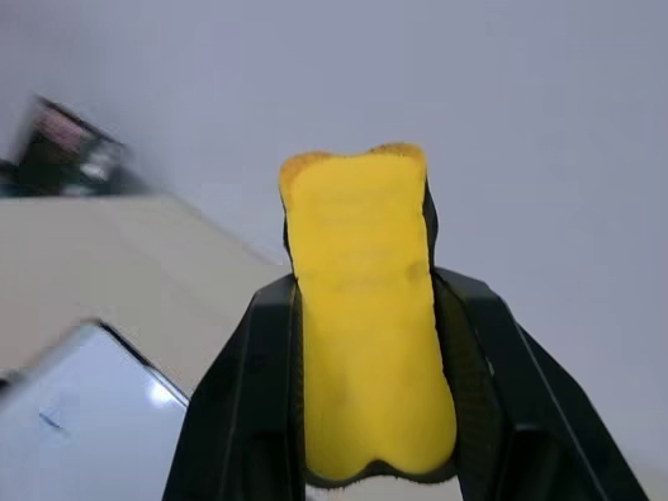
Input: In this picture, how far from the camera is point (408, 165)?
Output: 9.9 cm
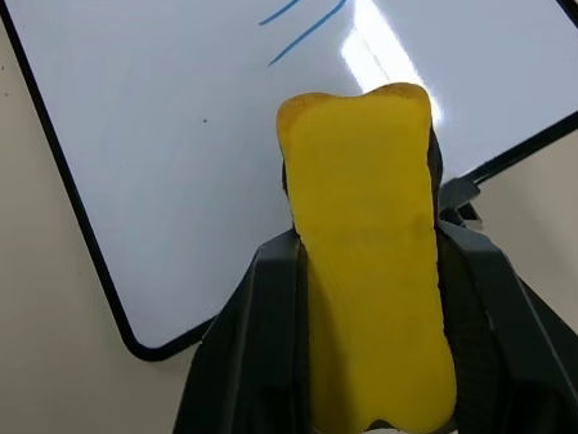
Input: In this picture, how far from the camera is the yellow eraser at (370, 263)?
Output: 8.3 cm
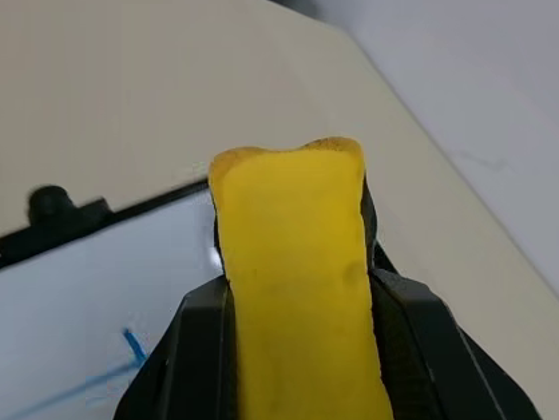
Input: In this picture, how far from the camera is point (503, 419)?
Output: 6.3 cm
